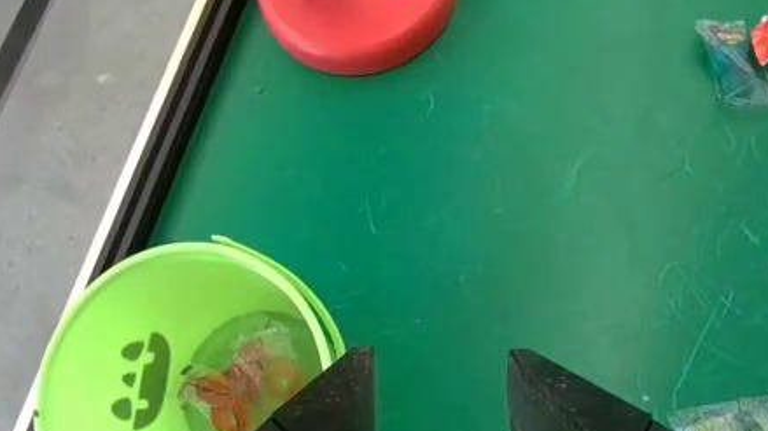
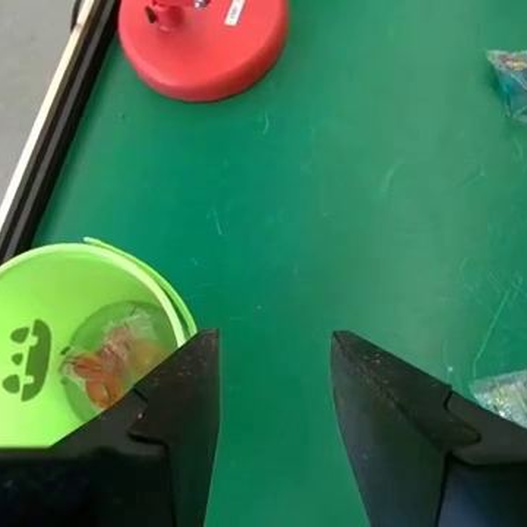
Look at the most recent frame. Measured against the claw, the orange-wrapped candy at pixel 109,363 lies left.
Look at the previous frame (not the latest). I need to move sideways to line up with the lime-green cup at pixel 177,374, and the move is fifteen centimetres left.
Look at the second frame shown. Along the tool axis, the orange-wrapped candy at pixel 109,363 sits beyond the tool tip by twenty-one centimetres.
